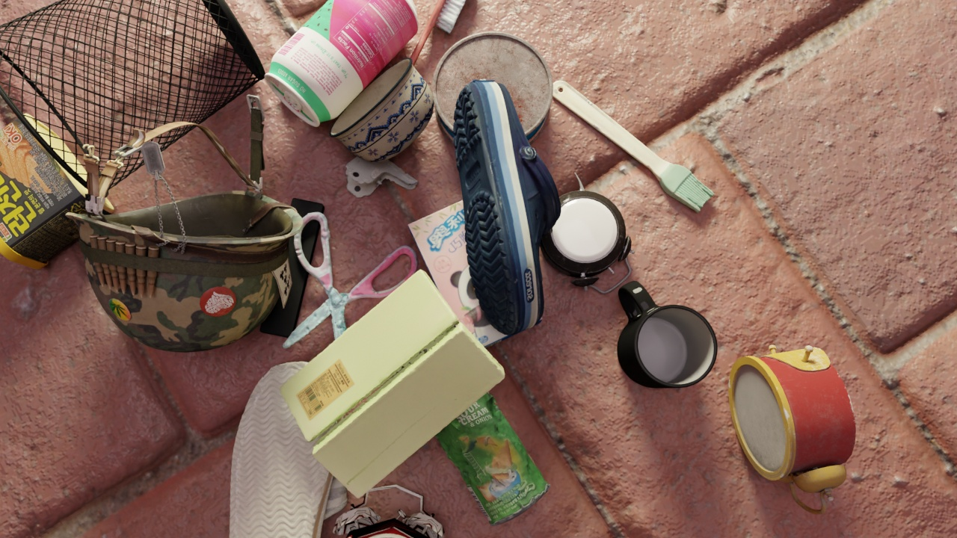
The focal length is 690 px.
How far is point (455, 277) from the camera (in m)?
0.71
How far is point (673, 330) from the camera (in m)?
0.65
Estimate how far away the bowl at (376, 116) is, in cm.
72.2
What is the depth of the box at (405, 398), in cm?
64.0
